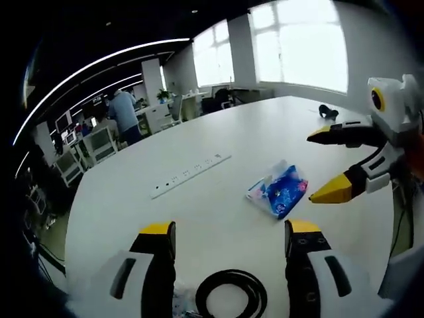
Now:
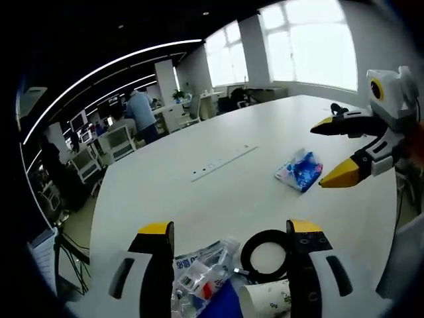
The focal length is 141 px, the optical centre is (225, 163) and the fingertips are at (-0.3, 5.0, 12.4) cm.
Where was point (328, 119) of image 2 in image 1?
[326, 128]
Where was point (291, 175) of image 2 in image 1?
[264, 199]
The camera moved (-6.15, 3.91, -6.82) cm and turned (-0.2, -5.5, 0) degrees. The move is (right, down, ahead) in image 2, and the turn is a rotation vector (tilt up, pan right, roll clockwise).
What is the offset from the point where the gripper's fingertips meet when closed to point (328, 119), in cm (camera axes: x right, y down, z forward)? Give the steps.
Same point in image 1: (326, 128)
Lens distortion: too large to triangulate
Depth by eye ≈ 18.0 cm
Right of the camera ≈ 17.3 cm
Down from the camera ≈ -7.3 cm
From the fingertips = (right, down, depth) − fingertips = (17.3, -7.3, 18.0) − (-0.3, 5.0, 12.4) = (17.6, -12.3, 5.6) cm
Would the fingertips close on that exact spot? no
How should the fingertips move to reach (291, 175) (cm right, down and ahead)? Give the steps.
Same point in image 1: (264, 199)
Lens distortion: small
With the camera's turn undone = (264, 199) rotated by (0.2, 5.5, 0) degrees = (279, 200)
Disparity in y = 200 − 175 = 25 px
Pixels from centre = 200 − 163 = 37 px
Depth = (focal length × move down − pixels from centre × move ahead) ÷ disparity = (141 × 3.91 − 37 × (-6.82)) ÷ 25 = (551.31 − (-252.34)) ÷ 25 = 803.65 ÷ 25 = 32.1 cm
Right of the camera ≈ 16.2 cm
Down from the camera ≈ 3.2 cm
From the fingertips = (right, down, depth) − fingertips = (16.2, 3.2, 32.1) − (-0.3, 5.0, 12.4) = (16.5, -1.8, 19.7) cm
Would the fingertips close on that exact spot? no
